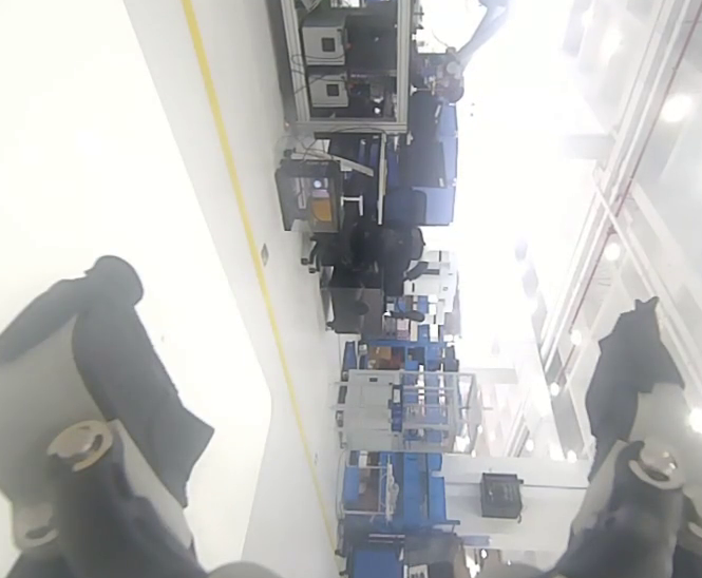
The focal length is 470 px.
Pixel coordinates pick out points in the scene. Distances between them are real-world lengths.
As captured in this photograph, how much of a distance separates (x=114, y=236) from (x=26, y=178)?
0.349ft

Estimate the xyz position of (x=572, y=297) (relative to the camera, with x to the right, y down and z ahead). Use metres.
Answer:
(3.248, 0.139, 6.555)

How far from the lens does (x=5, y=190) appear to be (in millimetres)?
332

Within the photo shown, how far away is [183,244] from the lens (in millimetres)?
580

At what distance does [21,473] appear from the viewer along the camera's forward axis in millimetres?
94

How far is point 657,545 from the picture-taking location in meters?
0.074

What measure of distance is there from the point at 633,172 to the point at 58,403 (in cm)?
672.7

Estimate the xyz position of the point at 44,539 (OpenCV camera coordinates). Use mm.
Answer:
(-56, 46, 91)

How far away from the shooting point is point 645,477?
3.20 inches

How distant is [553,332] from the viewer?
6777 millimetres

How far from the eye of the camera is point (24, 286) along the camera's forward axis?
34.8 cm

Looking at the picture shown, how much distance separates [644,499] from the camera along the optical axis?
0.079 metres

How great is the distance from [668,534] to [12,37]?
0.431 meters

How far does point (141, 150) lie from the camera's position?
49.5 cm

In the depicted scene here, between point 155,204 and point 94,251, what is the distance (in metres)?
0.114

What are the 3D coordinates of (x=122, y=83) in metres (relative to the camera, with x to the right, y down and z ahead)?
(-0.208, -0.190, 0.460)
